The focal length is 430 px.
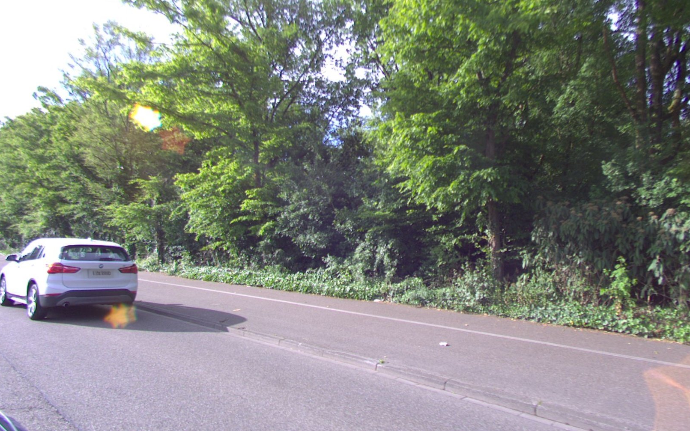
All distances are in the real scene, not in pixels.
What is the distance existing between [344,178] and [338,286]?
5.10m

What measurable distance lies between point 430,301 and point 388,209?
316 cm

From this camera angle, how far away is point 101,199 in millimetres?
27049

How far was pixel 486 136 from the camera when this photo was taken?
10.4 meters

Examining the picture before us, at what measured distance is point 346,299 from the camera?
1117 cm

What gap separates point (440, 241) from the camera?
1131cm

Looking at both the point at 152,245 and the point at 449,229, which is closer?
the point at 449,229

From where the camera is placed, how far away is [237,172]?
1668 centimetres

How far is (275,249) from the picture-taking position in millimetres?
15225

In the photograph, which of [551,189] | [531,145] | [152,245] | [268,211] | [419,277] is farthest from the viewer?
[152,245]

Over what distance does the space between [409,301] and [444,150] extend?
356 centimetres

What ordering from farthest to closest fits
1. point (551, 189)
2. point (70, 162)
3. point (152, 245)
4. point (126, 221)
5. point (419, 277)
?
point (70, 162), point (152, 245), point (126, 221), point (419, 277), point (551, 189)

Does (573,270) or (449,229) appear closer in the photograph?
(573,270)

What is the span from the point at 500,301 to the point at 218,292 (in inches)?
344

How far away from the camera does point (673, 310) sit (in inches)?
343

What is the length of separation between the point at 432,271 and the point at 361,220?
2.48 meters

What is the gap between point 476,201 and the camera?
911 cm

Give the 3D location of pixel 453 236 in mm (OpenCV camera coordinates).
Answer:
(2888, 542, 11238)

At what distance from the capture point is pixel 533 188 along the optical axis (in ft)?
32.3

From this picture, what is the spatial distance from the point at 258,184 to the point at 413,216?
7.24 m

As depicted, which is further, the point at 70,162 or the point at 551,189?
the point at 70,162

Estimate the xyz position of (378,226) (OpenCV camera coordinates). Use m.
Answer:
(1.02, 0.33, 12.69)

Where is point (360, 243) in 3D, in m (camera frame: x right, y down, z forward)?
(0.51, 0.89, 13.76)
